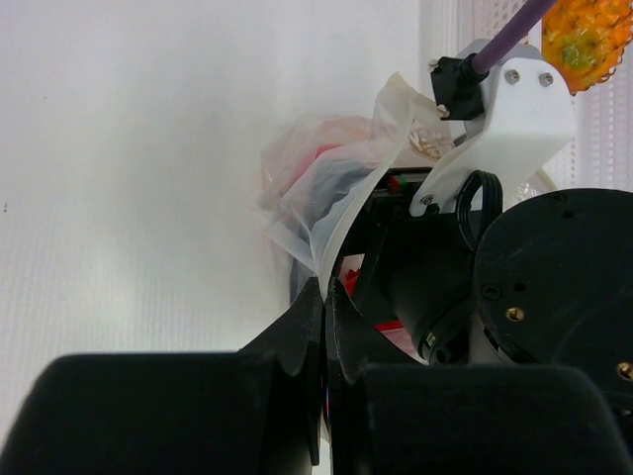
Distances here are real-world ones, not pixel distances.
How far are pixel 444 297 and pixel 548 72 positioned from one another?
0.10m

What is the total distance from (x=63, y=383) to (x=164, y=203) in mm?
273

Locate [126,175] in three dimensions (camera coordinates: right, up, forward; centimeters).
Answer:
(-14.0, 4.5, 27.6)

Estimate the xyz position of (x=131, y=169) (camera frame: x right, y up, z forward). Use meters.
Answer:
(-0.137, 0.049, 0.277)

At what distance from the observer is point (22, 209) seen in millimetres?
249

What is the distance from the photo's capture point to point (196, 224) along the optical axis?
29.5 centimetres

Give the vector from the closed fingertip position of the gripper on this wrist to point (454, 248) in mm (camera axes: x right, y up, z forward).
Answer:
(61, 14, 31)

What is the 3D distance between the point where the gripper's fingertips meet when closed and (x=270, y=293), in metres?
0.18

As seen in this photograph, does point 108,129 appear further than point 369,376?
Yes

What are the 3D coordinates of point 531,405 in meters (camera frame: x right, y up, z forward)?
(0.017, -0.014, 0.031)

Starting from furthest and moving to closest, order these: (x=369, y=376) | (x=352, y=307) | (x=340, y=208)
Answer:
(x=340, y=208)
(x=352, y=307)
(x=369, y=376)

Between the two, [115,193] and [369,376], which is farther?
[115,193]

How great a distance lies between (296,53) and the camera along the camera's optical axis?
1.097ft

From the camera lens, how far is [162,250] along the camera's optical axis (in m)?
0.28

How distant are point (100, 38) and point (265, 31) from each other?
0.412 ft

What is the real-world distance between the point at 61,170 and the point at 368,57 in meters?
0.28

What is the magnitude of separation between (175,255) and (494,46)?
0.24 m

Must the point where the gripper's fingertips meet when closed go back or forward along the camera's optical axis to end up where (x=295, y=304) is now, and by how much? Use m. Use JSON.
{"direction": "back", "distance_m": 0.035}

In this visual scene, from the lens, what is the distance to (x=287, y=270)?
326 millimetres

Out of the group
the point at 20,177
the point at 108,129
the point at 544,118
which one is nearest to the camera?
the point at 544,118

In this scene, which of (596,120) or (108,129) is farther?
(596,120)

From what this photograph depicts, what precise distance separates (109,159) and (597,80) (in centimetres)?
45.7

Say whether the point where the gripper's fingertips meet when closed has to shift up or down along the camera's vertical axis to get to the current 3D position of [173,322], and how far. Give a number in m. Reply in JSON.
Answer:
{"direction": "down", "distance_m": 0.044}

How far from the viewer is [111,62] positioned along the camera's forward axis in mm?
273

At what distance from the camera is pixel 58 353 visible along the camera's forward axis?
0.26 meters

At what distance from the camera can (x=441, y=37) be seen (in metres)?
0.41

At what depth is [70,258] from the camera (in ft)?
0.85
